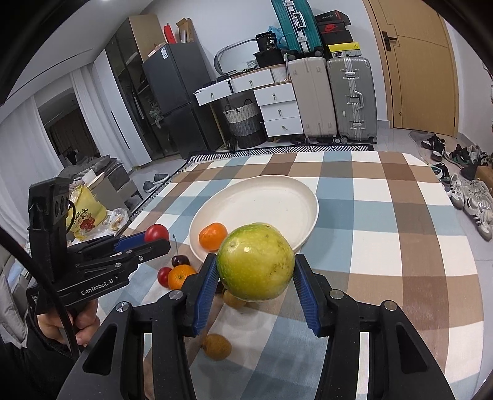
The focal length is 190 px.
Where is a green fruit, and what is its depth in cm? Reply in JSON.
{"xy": [255, 260], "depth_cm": 9.6}
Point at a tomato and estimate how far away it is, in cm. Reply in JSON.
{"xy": [156, 231], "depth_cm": 17.5}
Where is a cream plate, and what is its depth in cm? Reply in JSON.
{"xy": [278, 200], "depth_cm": 40.2}
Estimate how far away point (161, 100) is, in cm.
219.6
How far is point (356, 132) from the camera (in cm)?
163.5
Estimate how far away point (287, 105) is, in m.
1.794
